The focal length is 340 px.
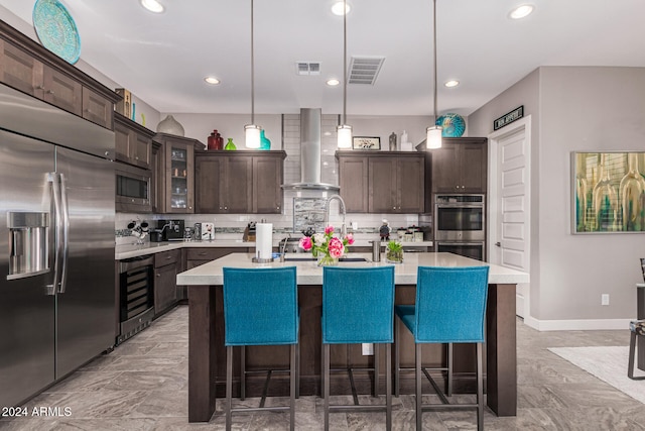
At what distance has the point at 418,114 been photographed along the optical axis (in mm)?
5629

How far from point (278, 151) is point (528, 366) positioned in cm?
408

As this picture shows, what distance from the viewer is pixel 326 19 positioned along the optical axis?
299cm

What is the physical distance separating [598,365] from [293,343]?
282cm

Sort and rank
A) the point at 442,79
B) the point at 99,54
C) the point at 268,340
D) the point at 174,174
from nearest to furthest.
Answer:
1. the point at 268,340
2. the point at 99,54
3. the point at 442,79
4. the point at 174,174

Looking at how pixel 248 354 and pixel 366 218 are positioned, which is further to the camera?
pixel 366 218

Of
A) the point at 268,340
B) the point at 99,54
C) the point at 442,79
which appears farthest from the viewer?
the point at 442,79

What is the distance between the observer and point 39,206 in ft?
7.45

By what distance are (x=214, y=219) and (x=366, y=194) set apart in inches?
99.3

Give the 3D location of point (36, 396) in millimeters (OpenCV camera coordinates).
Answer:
(-2090, 1320, 2467)

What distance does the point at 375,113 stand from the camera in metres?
5.58

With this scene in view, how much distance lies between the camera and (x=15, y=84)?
2.15 m

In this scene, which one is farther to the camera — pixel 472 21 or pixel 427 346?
pixel 472 21

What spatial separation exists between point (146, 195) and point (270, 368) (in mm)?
3107

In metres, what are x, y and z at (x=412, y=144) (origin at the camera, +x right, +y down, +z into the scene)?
(1.52, -1.19, 5.67)

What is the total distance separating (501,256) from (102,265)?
16.0 ft

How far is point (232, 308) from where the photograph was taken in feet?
6.29

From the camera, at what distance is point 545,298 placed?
3.91 meters

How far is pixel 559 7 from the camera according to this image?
2797 millimetres

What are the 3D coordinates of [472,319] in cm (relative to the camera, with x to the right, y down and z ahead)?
(89, 61, 200)

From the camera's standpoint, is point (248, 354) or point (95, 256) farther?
point (95, 256)

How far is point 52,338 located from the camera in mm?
2412

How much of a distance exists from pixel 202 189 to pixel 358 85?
2.80 m
